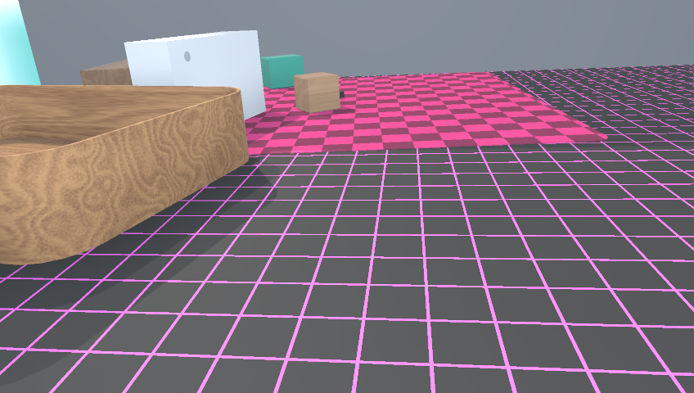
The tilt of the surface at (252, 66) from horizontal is 90°.
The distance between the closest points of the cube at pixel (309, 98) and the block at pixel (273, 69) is 5 inches.
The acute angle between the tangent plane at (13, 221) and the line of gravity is 0°.
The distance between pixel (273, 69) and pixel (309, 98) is 6 inches.
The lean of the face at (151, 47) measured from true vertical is 0°.
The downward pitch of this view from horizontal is 21°.
